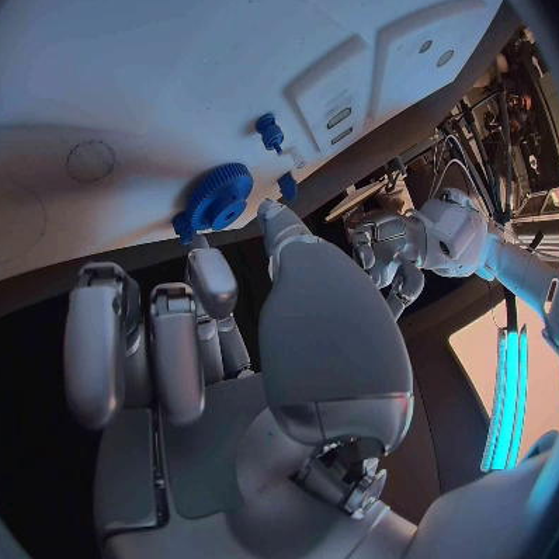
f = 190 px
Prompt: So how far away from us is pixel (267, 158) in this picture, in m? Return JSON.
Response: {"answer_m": 0.151}

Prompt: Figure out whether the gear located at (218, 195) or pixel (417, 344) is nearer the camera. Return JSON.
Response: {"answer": "gear located at (218, 195)"}

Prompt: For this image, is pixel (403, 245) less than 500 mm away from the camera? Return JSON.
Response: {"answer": true}

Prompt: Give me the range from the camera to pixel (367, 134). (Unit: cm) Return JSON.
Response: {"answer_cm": 21.8}

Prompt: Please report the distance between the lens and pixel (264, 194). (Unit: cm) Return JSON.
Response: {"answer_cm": 22.9}

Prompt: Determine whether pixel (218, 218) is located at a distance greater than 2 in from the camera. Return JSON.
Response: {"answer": true}

